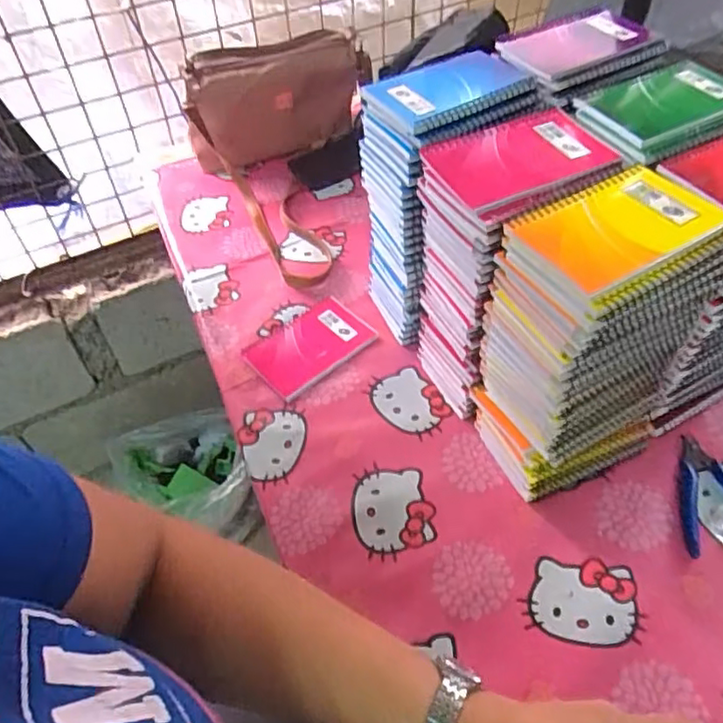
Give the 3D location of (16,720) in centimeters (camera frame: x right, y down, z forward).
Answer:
(-10.9, 11.3, 20.2)

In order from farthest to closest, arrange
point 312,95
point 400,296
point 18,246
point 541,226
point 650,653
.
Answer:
1. point 18,246
2. point 312,95
3. point 400,296
4. point 650,653
5. point 541,226

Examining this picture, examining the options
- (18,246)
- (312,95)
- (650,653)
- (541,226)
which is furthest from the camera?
(18,246)

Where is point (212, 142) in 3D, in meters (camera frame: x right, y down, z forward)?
(-0.203, -0.300, 0.841)

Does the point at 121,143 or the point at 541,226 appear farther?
the point at 121,143

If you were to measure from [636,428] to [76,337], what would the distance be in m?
0.898

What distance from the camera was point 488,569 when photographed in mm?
537

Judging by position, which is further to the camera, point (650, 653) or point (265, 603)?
point (650, 653)

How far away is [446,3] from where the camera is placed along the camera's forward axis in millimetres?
1062

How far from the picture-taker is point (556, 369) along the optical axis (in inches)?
17.16

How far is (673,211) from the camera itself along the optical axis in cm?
42.5

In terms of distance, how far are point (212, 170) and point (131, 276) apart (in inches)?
11.33

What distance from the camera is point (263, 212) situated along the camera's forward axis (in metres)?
0.856

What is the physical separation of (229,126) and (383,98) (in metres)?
0.388

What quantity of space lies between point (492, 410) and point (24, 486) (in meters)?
0.403

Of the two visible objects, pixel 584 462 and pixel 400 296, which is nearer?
pixel 584 462

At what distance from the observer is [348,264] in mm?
777

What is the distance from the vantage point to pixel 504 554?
21.43 inches

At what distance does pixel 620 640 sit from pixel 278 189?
683 millimetres

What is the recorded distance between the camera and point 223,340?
28.11 inches

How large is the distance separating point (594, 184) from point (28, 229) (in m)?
0.857

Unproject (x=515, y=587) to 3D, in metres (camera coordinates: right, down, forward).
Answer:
(0.127, 0.186, 0.529)

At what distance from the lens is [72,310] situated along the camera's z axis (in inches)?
40.84
